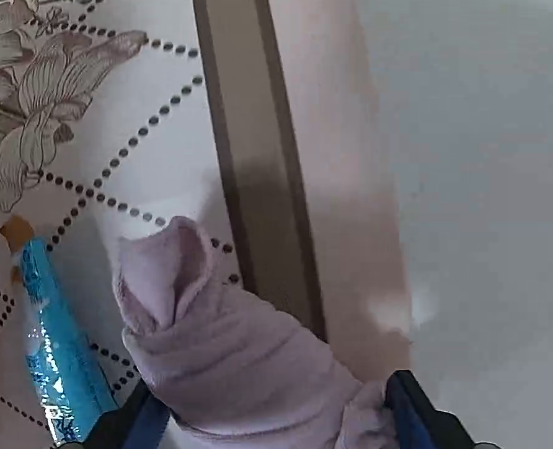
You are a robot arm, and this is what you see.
The estimated depth of the lilac cloth at 247,376 from the camera is ten centimetres.
Looking through the camera, the spot at 407,273 is about eleven centimetres away.
The spot at 200,303 has a depth from the camera of ten centimetres.
The depth of the spot at 4,82 is twelve centimetres.
In camera coordinates, the spot at 528,407 has a depth of eleven centimetres.
In camera coordinates, the spot at 483,155 has a depth of eleven centimetres.
